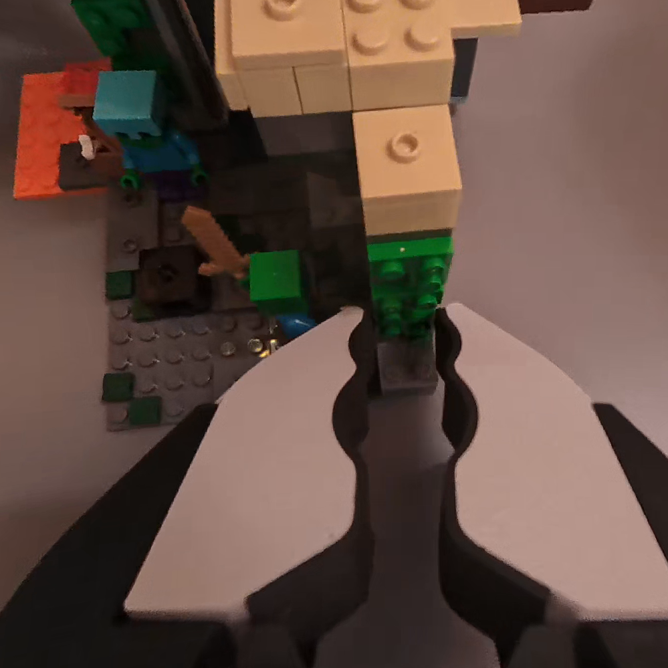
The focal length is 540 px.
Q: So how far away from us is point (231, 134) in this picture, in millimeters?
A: 190 millimeters
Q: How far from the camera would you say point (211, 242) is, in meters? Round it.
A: 0.13 meters
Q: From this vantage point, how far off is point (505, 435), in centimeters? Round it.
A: 8 centimeters
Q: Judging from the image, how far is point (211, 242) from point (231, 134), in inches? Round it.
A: 3 inches
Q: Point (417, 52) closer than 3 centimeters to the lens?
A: No
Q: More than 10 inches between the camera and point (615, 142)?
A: No
